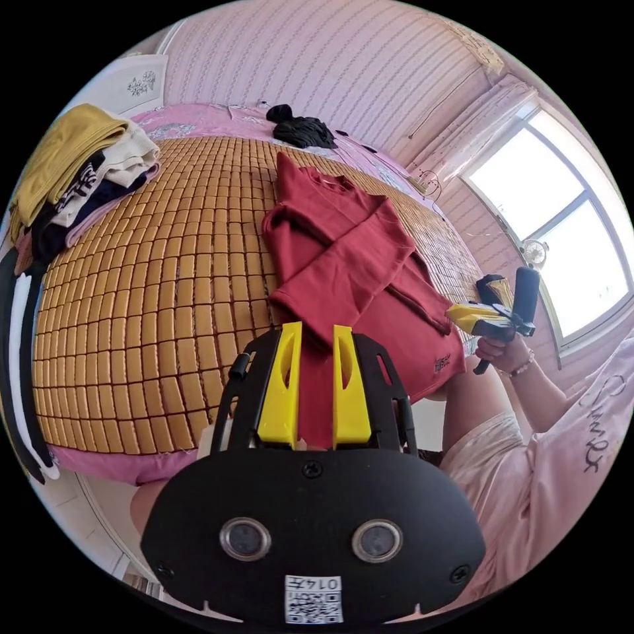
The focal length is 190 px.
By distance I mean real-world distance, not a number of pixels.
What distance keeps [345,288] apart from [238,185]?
31.4cm

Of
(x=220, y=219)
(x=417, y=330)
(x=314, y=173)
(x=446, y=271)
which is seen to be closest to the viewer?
(x=220, y=219)

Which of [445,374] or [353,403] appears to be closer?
[353,403]

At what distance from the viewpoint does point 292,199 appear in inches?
11.93

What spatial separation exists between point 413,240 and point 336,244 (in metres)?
0.401

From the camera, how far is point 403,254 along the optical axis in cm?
39.8

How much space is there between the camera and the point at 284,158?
31.4 centimetres

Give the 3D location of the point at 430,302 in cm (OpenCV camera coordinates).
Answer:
(25.7, -4.9, 38.8)

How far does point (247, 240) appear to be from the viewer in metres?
0.256

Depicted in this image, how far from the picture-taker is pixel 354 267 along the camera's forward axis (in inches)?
12.34

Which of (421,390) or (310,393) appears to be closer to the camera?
(310,393)

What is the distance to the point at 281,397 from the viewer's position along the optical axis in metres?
0.074

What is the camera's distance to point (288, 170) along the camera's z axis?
1.032 feet

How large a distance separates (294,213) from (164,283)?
22.8 cm

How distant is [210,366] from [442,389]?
60.3cm

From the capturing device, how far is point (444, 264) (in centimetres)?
59.7

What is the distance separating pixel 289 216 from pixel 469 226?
1975 millimetres

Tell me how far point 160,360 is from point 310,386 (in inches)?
6.90

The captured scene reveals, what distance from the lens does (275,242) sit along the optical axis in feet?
0.850

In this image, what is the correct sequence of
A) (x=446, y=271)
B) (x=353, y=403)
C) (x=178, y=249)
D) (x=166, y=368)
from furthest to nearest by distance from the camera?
(x=446, y=271), (x=178, y=249), (x=166, y=368), (x=353, y=403)

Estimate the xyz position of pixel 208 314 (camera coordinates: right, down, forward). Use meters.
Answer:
(-0.132, -0.011, 0.196)

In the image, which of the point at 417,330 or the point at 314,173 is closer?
the point at 417,330

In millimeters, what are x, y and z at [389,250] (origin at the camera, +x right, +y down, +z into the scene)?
(165, -172, 402)
